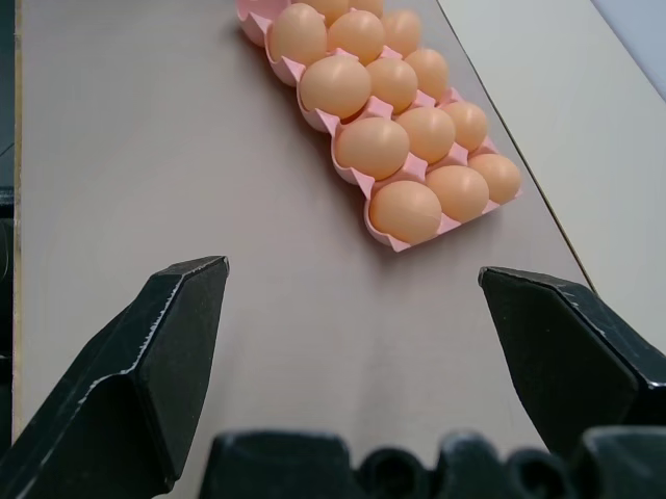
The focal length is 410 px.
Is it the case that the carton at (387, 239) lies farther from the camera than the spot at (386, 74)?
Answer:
No
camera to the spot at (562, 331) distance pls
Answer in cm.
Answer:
The spot at (562, 331) has a depth from the camera of 7.1 cm.
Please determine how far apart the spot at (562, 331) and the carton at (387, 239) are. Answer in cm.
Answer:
The distance of the spot at (562, 331) from the carton at (387, 239) is about 16.7 cm.
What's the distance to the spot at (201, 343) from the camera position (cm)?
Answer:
The scene depth at the spot at (201, 343) is 8.2 cm.
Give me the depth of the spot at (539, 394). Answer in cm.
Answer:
In camera coordinates, the spot at (539, 394) has a depth of 7.9 cm.
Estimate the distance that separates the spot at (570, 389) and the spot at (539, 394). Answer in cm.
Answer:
From the spot at (570, 389) to the spot at (539, 394) it is 1.0 cm.
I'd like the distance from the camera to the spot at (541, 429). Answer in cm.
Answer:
The spot at (541, 429) appears at a camera distance of 7.9 cm.
